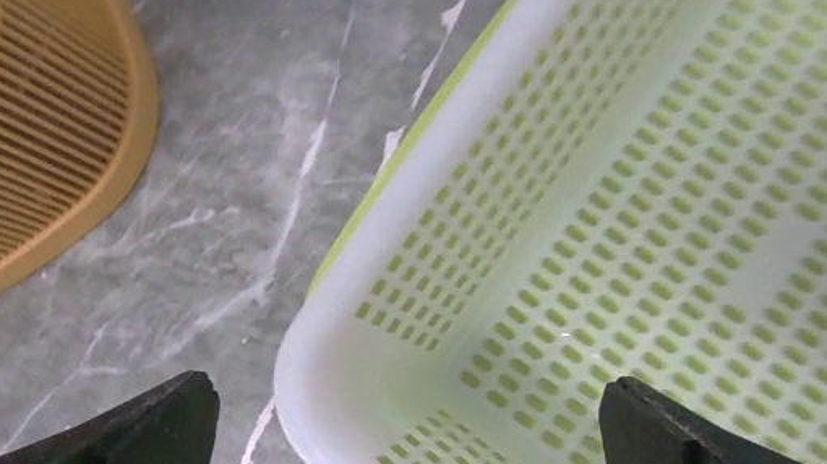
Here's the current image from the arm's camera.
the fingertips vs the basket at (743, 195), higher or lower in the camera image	lower
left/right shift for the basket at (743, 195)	14.7 cm right
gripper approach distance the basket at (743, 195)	16.4 cm
